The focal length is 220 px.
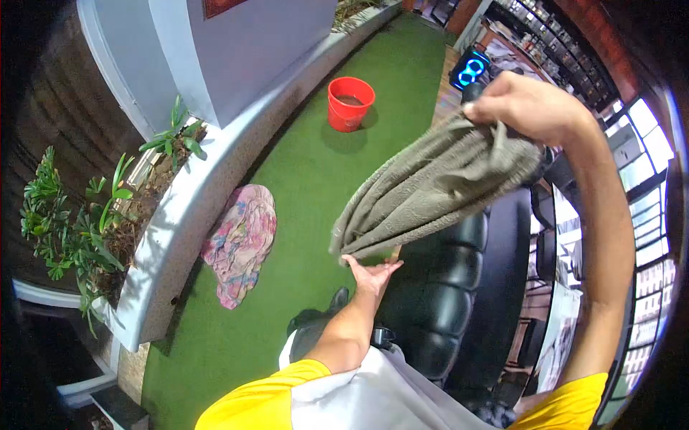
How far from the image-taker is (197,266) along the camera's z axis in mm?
1146

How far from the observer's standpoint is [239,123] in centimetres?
105.4

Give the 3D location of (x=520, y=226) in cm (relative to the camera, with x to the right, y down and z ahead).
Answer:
(122.5, 12.9, 119.9)

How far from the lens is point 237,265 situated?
1181 millimetres

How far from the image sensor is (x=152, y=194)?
0.805 m

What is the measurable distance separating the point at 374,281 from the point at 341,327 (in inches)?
8.92

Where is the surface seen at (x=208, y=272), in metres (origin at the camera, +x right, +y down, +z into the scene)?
(-0.856, 0.400, 1.139)

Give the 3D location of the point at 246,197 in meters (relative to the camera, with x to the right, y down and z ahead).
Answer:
(-0.658, -0.073, 1.359)

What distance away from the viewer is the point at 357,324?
376 millimetres

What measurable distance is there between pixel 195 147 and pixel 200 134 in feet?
0.931

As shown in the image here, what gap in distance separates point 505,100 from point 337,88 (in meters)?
1.499

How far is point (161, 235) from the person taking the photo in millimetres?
761

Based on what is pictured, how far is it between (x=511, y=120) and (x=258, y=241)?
1354 mm

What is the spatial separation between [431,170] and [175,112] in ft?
3.630

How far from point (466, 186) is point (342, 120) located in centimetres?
147.0

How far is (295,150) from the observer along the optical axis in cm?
158.3

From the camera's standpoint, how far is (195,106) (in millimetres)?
854

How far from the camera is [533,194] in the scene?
4.884 feet
